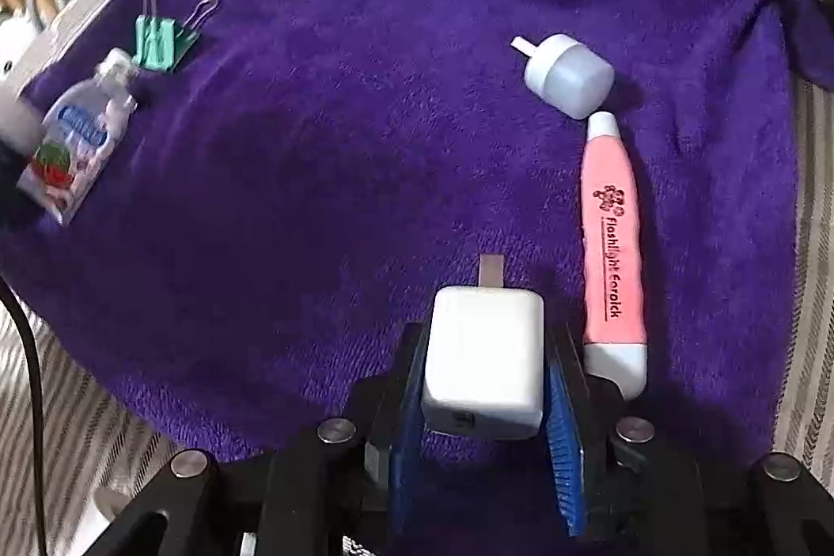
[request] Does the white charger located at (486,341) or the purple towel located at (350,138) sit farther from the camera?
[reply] The purple towel.
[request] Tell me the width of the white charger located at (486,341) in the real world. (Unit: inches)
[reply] I'd say 1.0 in.
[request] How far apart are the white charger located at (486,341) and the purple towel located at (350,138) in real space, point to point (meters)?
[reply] That's roughly 0.098 m.
